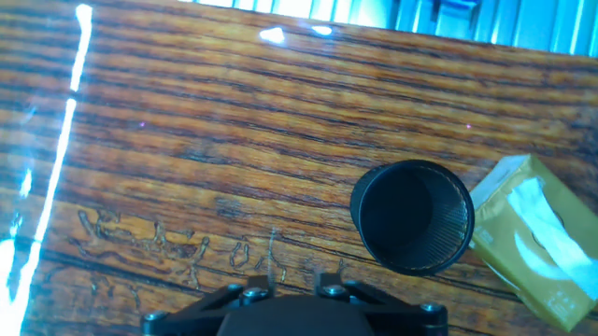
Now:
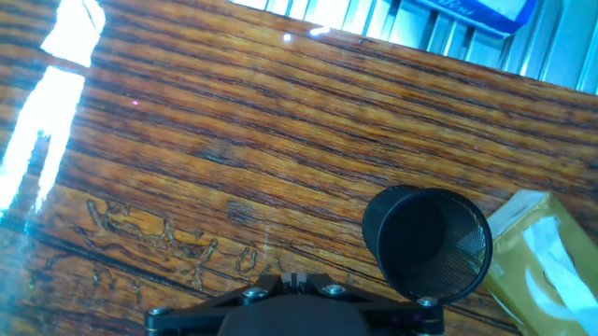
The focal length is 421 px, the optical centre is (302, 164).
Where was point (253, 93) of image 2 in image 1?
[229, 90]
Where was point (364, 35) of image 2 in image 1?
[332, 20]
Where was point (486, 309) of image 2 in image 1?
[483, 279]
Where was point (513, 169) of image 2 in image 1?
[494, 137]
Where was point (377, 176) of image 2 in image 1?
[360, 159]
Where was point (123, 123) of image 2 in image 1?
[106, 133]
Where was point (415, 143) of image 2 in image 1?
[394, 121]
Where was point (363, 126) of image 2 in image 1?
[340, 111]
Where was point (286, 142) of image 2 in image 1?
[266, 134]
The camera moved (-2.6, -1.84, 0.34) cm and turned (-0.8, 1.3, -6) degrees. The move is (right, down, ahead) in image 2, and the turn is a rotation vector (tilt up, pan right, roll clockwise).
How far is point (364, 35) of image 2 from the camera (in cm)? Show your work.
Match in image 1: (332, 20)
Lens distortion: small
Corrected for the turn = (332, 20) rotated by (0.8, -1.3, 6) degrees = (338, 17)
Shift in x = 338 - 364 = -26 px
Pixels from centre = 338 - 302 = 36 px
Depth = (focal length * move right - pixels from centre * move ahead) / shift = (421 * (-2.6) - 36 * 0.34) / (-26) = (-1094.6 - 12.24) / (-26) = -1106.84 / (-26) = 42.6 cm
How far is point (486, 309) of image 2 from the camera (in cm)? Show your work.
Match in image 1: (483, 279)
Lens distortion: small
Corrected for the turn = (483, 279) rotated by (0.8, -1.3, 6) degrees = (459, 289)
Shift in x = 459 - 486 = -27 px
Pixels from centre = 459 - 302 = 157 px
Depth = (focal length * move right - pixels from centre * move ahead) / shift = (421 * (-2.6) - 157 * 0.34) / (-27) = (-1094.6 - 53.38) / (-27) = -1147.98 / (-27) = 42.5 cm
